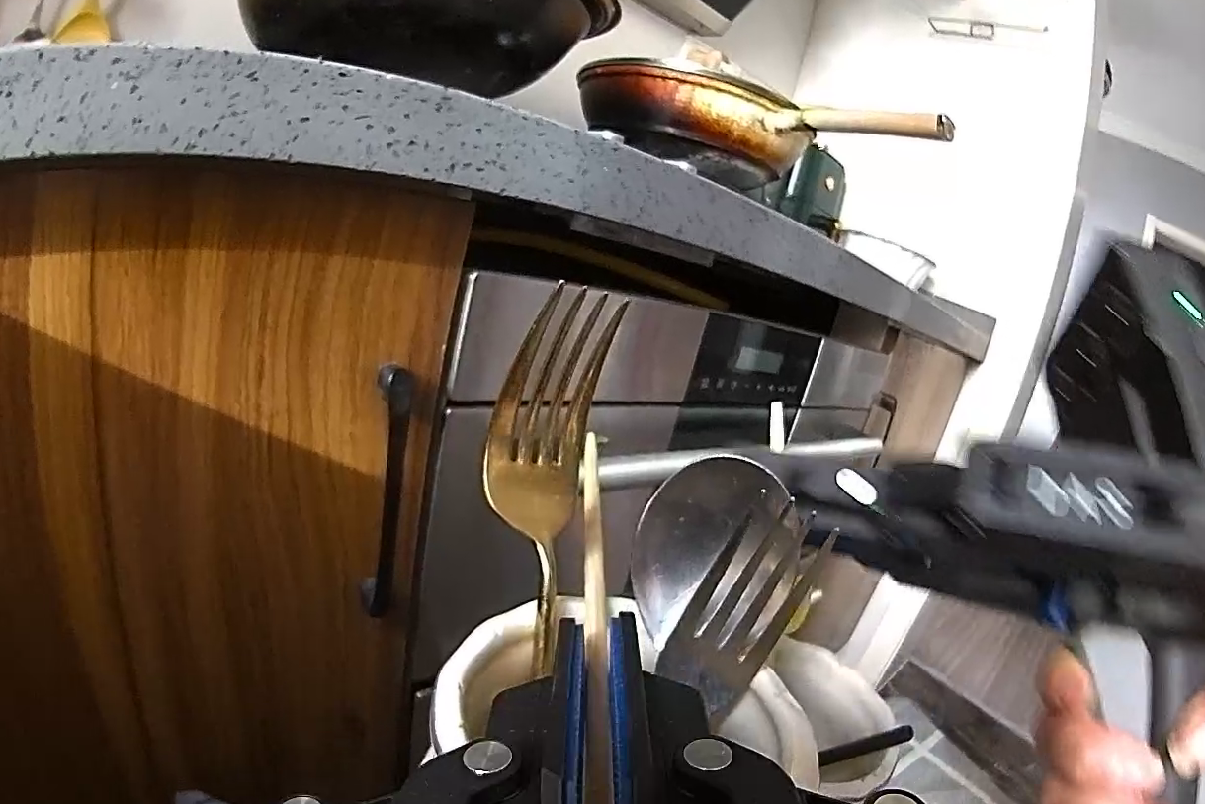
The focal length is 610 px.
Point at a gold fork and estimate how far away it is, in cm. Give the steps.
Location: (536, 457)
Edge pixels: (484, 466), (579, 486)
Span in pixels = √((579 − 484)² + (486 − 466)²) = 97 px
True span ≈ 2.2 cm
Depth = focal length × true span ÷ span in pixels = 610 × 2.2 ÷ 97 = 13.8 cm
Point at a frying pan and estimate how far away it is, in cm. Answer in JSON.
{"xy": [738, 132], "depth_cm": 59.7}
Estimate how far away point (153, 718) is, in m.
0.27
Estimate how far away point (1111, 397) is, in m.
0.14
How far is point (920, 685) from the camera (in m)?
1.30
